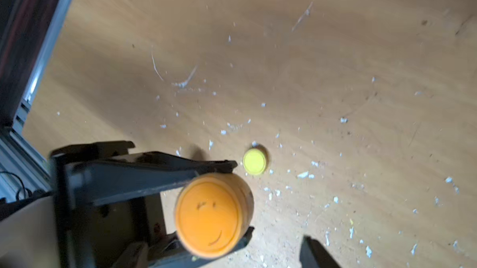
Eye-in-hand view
### what is distance of the lid near <213, 215> to the camera
I'd estimate 11.9 centimetres.

### Before I do anything, I need to know how wide the lid near <213, 215> is.
3.1 centimetres

